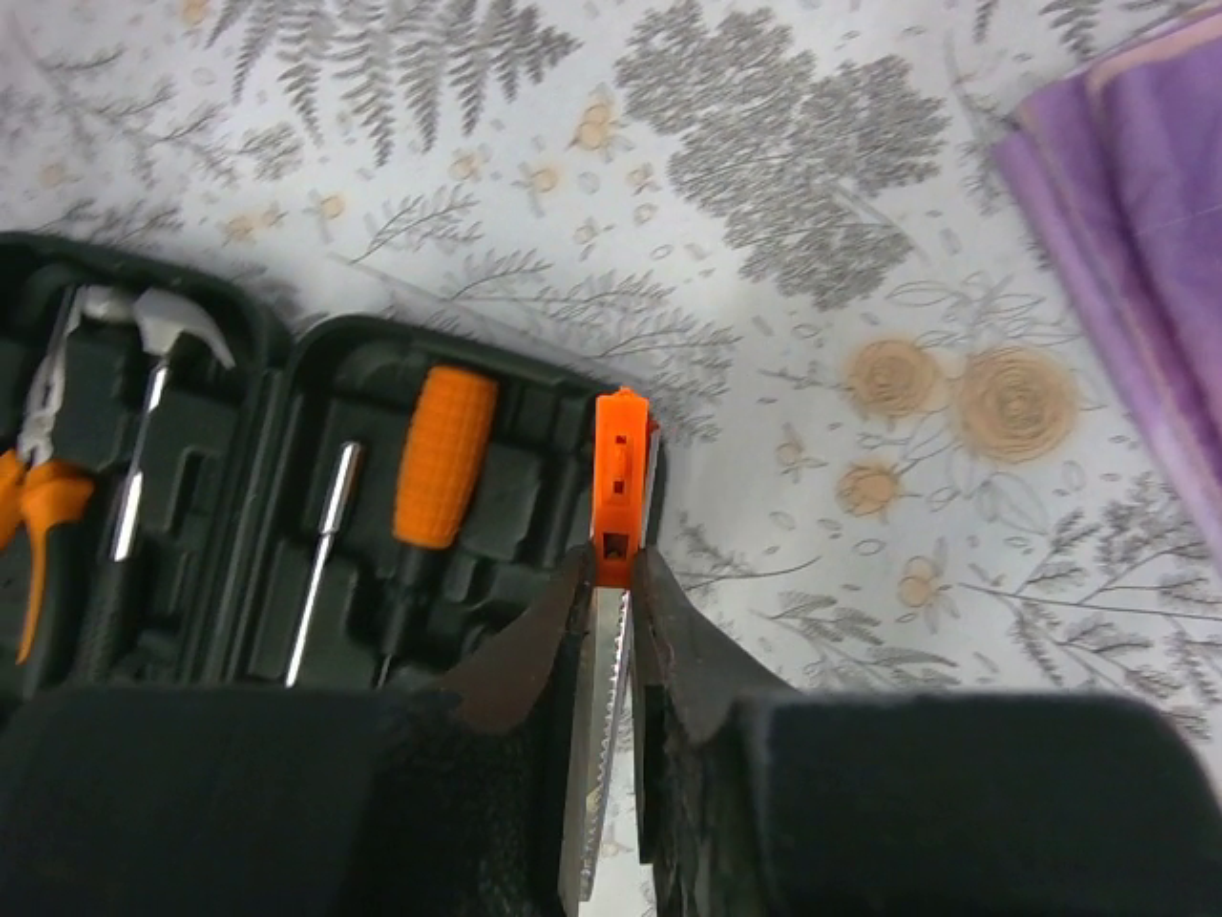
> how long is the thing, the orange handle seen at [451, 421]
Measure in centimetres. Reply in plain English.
The object referred to as the orange handle seen at [451, 421] is roughly 6.2 centimetres long.
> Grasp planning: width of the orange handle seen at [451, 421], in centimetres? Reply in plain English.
The orange handle seen at [451, 421] measures 2.7 centimetres across.
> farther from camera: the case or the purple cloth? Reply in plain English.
Between the case and the purple cloth, the one lying at greater depth is the case.
